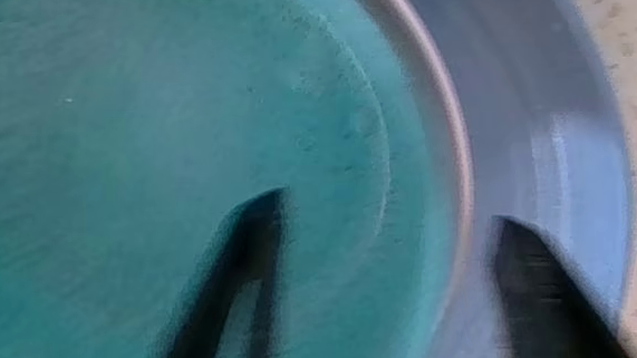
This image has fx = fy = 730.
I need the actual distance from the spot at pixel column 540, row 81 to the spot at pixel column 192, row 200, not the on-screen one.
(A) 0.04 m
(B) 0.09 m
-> (B) 0.09 m
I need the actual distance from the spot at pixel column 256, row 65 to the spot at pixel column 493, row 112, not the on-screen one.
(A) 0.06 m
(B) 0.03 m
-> (A) 0.06 m
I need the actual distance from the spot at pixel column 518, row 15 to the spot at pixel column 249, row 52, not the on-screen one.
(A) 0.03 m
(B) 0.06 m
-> (B) 0.06 m
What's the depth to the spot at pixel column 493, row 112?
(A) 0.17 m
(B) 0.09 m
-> (A) 0.17 m
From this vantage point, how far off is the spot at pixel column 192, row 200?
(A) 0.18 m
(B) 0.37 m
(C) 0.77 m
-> (A) 0.18 m
